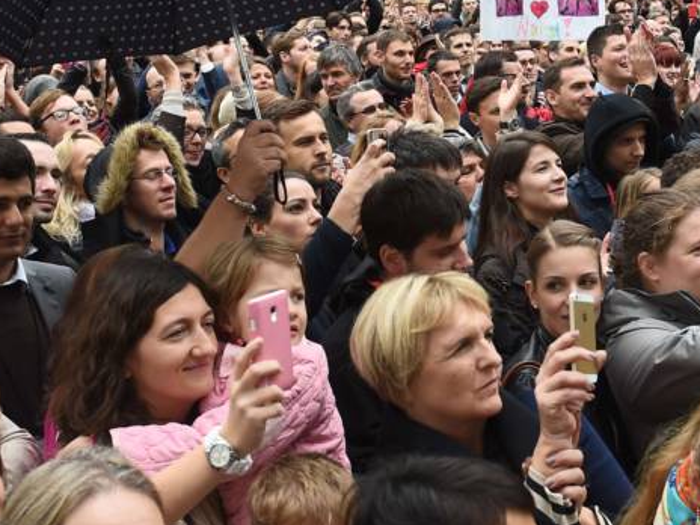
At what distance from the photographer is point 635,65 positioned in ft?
28.2

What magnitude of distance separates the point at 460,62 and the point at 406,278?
8.37m

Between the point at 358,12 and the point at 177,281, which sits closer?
the point at 177,281

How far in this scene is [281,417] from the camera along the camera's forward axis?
376 cm

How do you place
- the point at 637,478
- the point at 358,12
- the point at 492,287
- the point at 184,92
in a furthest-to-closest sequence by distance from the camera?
the point at 358,12 → the point at 184,92 → the point at 492,287 → the point at 637,478

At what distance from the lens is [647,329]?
15.0ft

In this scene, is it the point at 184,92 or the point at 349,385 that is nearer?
the point at 349,385

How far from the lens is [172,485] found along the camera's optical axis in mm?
3471

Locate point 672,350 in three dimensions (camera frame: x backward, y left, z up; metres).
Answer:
(-4.41, -0.88, -0.25)

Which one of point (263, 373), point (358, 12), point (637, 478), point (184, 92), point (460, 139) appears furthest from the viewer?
point (358, 12)

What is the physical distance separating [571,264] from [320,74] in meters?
6.30

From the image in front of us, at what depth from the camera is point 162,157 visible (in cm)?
649

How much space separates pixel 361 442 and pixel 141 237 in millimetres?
2502

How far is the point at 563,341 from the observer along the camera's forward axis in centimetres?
352

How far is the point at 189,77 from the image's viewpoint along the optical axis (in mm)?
11969

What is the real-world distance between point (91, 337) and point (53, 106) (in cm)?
514

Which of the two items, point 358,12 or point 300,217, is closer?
point 300,217

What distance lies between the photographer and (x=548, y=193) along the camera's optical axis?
595 centimetres

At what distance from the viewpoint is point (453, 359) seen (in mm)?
3947

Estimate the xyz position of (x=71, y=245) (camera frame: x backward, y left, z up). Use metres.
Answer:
(-6.82, 1.13, 0.08)

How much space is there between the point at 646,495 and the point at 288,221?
286 cm

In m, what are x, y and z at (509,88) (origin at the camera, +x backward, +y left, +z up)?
(-8.75, -0.86, 0.95)

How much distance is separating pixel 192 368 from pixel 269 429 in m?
0.39
